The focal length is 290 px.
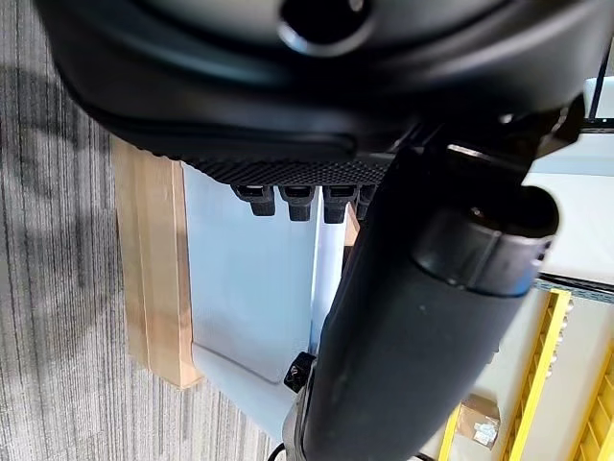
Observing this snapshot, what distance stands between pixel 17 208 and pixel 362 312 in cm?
59.0

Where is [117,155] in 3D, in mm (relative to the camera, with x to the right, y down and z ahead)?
(-354, -154, 504)

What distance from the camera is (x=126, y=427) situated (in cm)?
62.5

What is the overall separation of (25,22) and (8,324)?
0.444m

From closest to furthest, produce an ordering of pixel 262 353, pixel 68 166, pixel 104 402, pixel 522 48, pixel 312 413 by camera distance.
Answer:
1. pixel 522 48
2. pixel 312 413
3. pixel 262 353
4. pixel 68 166
5. pixel 104 402

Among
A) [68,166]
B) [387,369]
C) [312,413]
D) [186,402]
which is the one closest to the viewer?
[387,369]

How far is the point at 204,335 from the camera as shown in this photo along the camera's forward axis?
0.464 meters

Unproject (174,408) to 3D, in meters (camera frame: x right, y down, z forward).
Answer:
(-0.365, 0.410, 0.723)

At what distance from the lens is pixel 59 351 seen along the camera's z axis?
498mm

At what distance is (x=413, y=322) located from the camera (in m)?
0.059

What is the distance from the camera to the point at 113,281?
552 mm

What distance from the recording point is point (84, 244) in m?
0.503

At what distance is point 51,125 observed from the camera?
438mm

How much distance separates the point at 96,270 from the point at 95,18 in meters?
0.618

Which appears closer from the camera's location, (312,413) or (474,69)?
(474,69)

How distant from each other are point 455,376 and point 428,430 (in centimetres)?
2.3

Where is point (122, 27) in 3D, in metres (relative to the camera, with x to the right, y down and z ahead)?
(-0.028, -0.030, 0.040)

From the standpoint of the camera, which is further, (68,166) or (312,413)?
(68,166)

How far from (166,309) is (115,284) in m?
0.152

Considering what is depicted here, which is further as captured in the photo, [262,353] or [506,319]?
[262,353]

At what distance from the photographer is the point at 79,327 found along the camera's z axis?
51.8 centimetres

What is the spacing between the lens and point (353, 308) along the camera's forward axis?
6.6 cm

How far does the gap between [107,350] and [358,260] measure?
0.685 m
